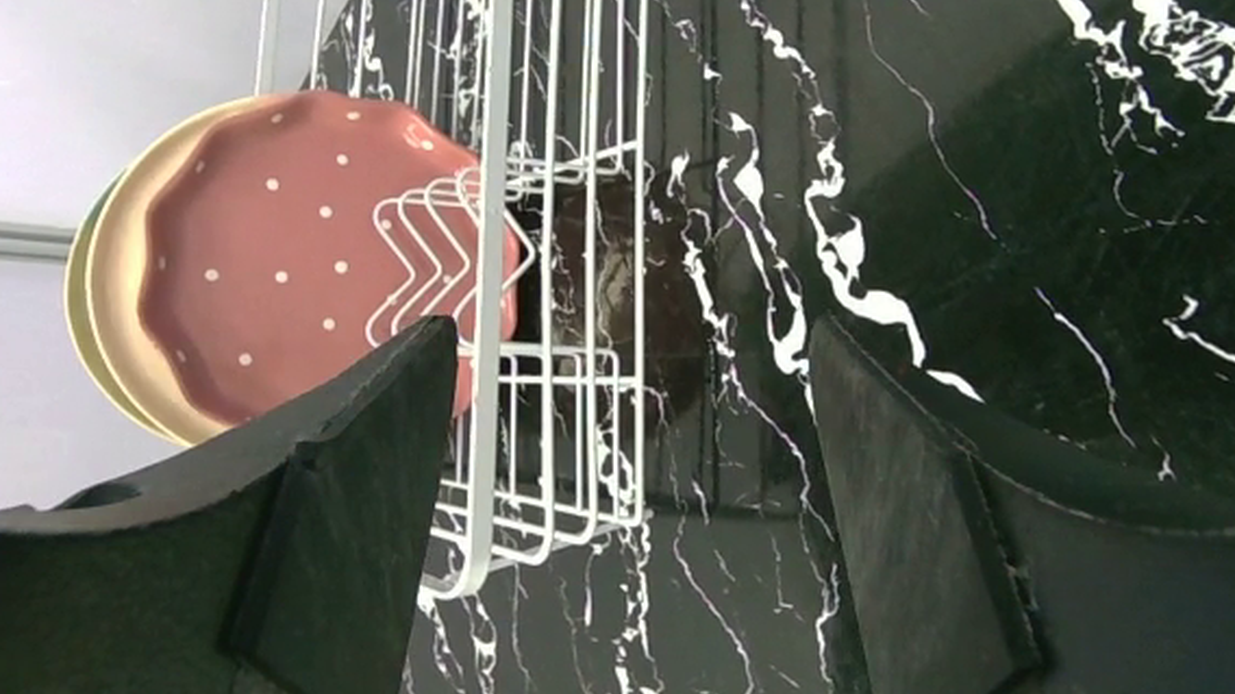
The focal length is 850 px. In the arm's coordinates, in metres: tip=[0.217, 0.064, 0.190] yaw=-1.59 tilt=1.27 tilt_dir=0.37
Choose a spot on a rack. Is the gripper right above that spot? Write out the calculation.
Rack: pixel (494, 14)
Spot straight below the gripper: (1085, 367)
Error right in the image ≈ -0.164 m
Error up in the image ≈ 0.145 m
Image right, in the arm's axes = (cos(yaw), sin(yaw)) = (cos(-1.59), sin(-1.59)) = (-0.019, -1.000)
Image up, in the arm's axes = (-sin(yaw), cos(yaw)) = (1.000, -0.019)
Move = error right × image right + error up × image up = -0.164 × (-0.019, -1.000) + 0.145 × (1.000, -0.019) = (0.148, 0.161) m
Goal = tip + move = (0.217, 0.064) + (0.148, 0.161) = (0.365, 0.225) m
Distance to move = √(0.148² + 0.161²) = 0.219 m
Lined up (within 0.02 m)? 0.219 ≥ 0.02, so no
